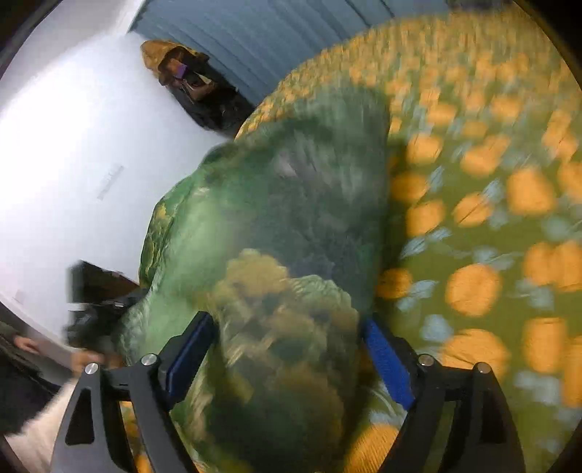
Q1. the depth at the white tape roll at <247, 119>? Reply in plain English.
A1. I don't see any white tape roll in this image.

Q2. How far into the scene is point <298, 385>, counting from the camera? Reply in plain English.
A2. Looks like 8.6 centimeters.

Q3. How far would I have to move to get from the garment at <272, 218> to point <366, 333> in a straight line? Reply in plain English.
A3. About 7.5 centimeters.

Q4. Depth estimate for point <201, 322>, please. Reply in plain English.
A4. Depth: 9.6 centimeters.

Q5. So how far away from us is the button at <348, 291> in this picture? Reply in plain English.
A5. I can't answer that: there isn't a button in the photo.

